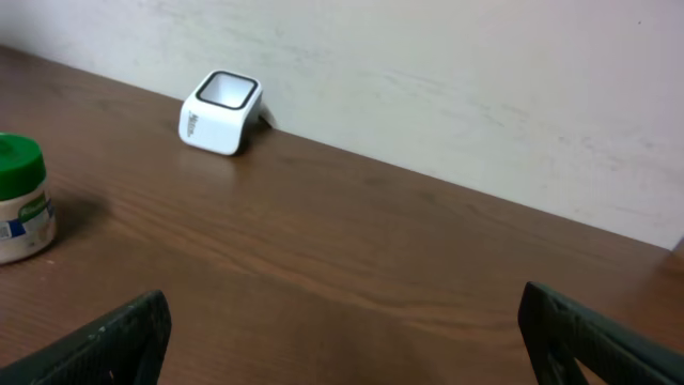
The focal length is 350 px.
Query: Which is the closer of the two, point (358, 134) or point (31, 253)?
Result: Point (31, 253)
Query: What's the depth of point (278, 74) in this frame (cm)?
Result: 58 cm
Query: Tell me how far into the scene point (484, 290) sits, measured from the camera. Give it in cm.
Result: 39 cm
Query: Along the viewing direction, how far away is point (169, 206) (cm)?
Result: 38 cm
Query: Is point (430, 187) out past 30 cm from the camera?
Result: Yes
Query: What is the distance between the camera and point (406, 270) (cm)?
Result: 38 cm
